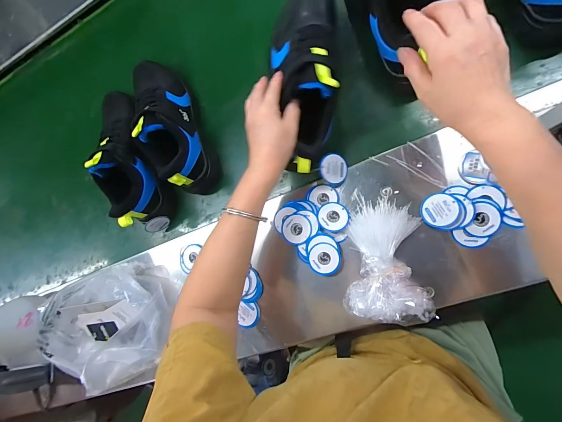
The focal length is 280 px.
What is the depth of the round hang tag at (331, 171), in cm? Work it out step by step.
Edge pixels: (333, 153), (333, 186)
True size across the view ≈ 5.2 cm
Size in pixels = 186 - 153 = 33 px
Distance = focal length · true size / size in pixels = 280 · 5.2 / 33 = 44.1 cm
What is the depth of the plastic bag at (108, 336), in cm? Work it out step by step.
Edge pixels: (39, 328), (168, 328)
True size across the view ≈ 24.0 cm
Size in pixels = 168 - 39 = 129 px
Distance = focal length · true size / size in pixels = 280 · 24.0 / 129 = 52.1 cm
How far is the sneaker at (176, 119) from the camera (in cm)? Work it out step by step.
Edge pixels: (140, 61), (196, 194)
True size across the view ≈ 26.4 cm
Size in pixels = √((196 - 140)² + (194 - 61)²) = 144 px
Distance = focal length · true size / size in pixels = 280 · 26.4 / 144 = 51.3 cm
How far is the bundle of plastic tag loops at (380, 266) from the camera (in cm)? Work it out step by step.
Edge pixels: (387, 195), (387, 323)
True size across the view ≈ 18.4 cm
Size in pixels = 323 - 195 = 128 px
Distance = focal length · true size / size in pixels = 280 · 18.4 / 128 = 40.2 cm
